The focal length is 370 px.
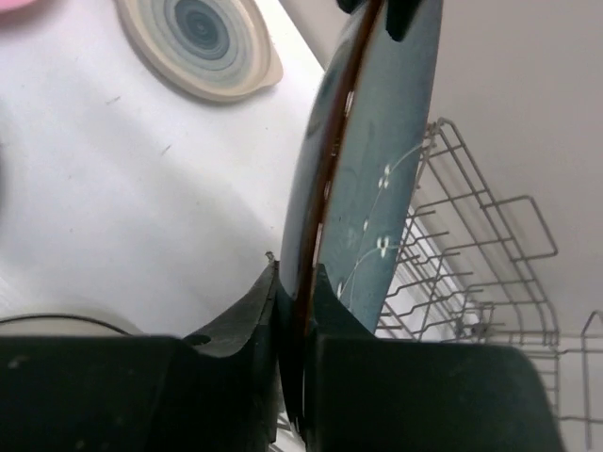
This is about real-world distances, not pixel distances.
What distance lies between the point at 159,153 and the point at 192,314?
0.166m

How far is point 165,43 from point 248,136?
133 mm

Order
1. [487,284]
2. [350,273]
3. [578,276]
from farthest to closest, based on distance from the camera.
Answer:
[487,284] > [578,276] > [350,273]

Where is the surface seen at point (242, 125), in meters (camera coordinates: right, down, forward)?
(-0.083, -0.120, 0.455)

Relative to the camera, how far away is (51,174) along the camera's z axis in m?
0.304

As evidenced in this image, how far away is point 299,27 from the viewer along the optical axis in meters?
0.565

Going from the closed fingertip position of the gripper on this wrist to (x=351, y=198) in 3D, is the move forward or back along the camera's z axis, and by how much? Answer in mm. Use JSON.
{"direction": "forward", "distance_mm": 44}

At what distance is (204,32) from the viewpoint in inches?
16.88

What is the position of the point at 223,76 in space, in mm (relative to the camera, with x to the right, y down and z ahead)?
(-102, -173, 436)

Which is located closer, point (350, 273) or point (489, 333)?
point (350, 273)

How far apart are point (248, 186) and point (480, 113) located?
34.4 cm

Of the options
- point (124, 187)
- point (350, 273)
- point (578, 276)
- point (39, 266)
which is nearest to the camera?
point (350, 273)

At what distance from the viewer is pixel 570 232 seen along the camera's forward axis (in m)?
0.572

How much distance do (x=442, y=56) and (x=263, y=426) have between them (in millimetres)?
534

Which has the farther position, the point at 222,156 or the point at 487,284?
the point at 487,284

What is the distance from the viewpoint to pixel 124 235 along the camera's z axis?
0.336 m

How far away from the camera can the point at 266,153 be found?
474 mm

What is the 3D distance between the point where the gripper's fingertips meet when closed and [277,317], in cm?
5.4

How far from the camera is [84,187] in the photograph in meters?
0.320

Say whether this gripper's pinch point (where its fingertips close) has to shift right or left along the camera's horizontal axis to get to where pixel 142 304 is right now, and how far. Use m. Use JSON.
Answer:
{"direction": "left", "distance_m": 0.147}

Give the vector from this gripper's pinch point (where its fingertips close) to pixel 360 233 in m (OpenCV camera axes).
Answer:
(0.036, -0.013, 0.069)

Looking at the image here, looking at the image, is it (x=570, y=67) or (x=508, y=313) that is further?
(x=508, y=313)

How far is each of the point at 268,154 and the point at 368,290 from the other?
0.915 ft

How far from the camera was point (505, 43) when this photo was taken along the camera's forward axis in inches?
17.73

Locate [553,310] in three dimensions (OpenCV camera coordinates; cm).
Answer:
(45.9, 16.4, 68.9)

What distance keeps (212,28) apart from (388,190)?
33.6 cm

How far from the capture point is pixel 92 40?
34.7cm
